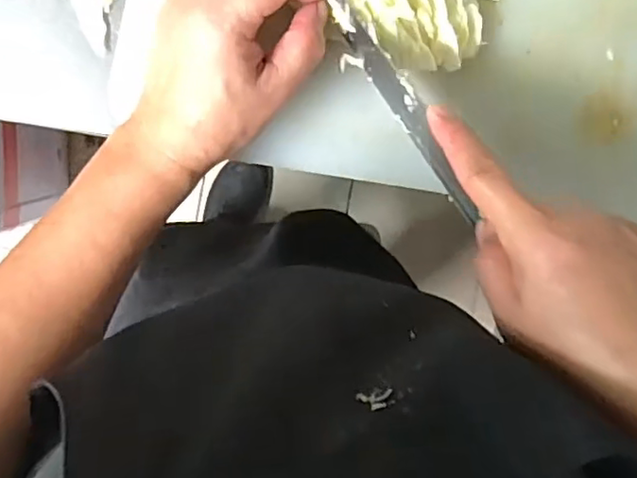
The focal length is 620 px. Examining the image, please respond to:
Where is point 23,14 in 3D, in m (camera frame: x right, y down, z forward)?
(-0.198, -0.152, 0.394)

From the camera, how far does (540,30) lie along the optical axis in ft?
1.285

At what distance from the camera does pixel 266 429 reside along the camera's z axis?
0.760 feet

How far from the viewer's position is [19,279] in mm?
318

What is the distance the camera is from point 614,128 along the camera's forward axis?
0.410 m

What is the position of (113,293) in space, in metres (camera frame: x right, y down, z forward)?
(-0.107, 0.025, 0.337)

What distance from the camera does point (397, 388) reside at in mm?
253

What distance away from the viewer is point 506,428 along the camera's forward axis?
0.804 feet

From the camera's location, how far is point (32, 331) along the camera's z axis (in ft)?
1.015

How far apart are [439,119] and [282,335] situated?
0.133 m

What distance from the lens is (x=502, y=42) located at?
39.9 centimetres

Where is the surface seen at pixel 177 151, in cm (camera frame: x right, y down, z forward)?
(-7.6, -5.0, 33.1)

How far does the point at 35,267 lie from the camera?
32.0 centimetres
